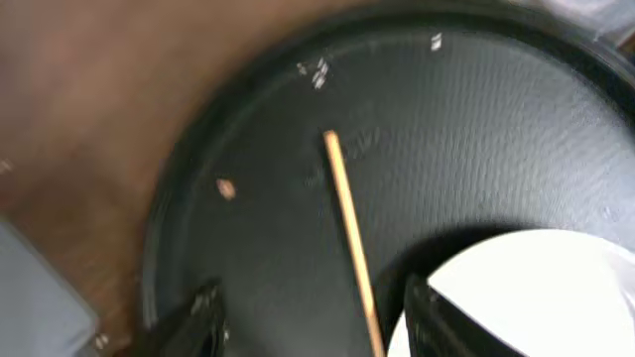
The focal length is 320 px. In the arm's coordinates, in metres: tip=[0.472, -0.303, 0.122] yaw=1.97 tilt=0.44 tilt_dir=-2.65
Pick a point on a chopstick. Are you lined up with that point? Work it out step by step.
Chopstick: pixel (352, 238)
Going straight down, the gripper lands at: (324, 226)
Gap right in the image ≈ 0.020 m
Gap up in the image ≈ -0.007 m
Image right, in the arm's axes = (cos(yaw), sin(yaw)) = (cos(1.97), sin(1.97)) = (-0.389, 0.921)
Image up, in the arm's axes = (-sin(yaw), cos(yaw)) = (-0.921, -0.389)
Move = gap right * image right + gap up * image up = 0.020 * (-0.389, 0.921) + (-0.007) * (-0.921, -0.389) = (-0.001, 0.021) m
Goal = tip + move = (0.472, -0.303) + (-0.001, 0.021) = (0.471, -0.282) m
Length of the move = sqrt((-0.001)^2 + 0.021^2) = 0.021 m
Lined up (within 0.02 m)? 0.021 >= 0.02, so no
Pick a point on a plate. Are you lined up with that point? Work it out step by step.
Plate: pixel (536, 297)
Going straight down, the gripper lands at: (324, 226)
Gap right in the image ≈ 0.143 m
Gap up in the image ≈ -0.045 m
Image right, in the arm's axes = (cos(yaw), sin(yaw)) = (cos(1.97), sin(1.97)) = (-0.389, 0.921)
Image up, in the arm's axes = (-sin(yaw), cos(yaw)) = (-0.921, -0.389)
Move = gap right * image right + gap up * image up = 0.143 * (-0.389, 0.921) + (-0.045) * (-0.921, -0.389) = (-0.014, 0.149) m
Goal = tip + move = (0.472, -0.303) + (-0.014, 0.149) = (0.458, -0.154) m
Length of the move = sqrt((-0.014)^2 + 0.149^2) = 0.150 m
Lined up (within 0.02 m)? 0.150 >= 0.02, so no
